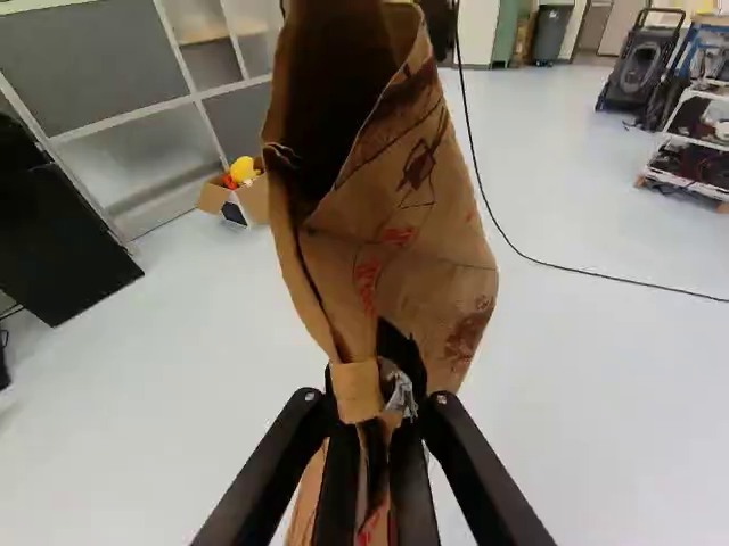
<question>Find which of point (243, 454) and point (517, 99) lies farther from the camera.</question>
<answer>point (517, 99)</answer>
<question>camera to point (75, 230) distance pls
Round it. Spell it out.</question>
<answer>one hundred thirty-three centimetres</answer>
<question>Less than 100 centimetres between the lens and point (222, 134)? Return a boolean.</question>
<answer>false</answer>
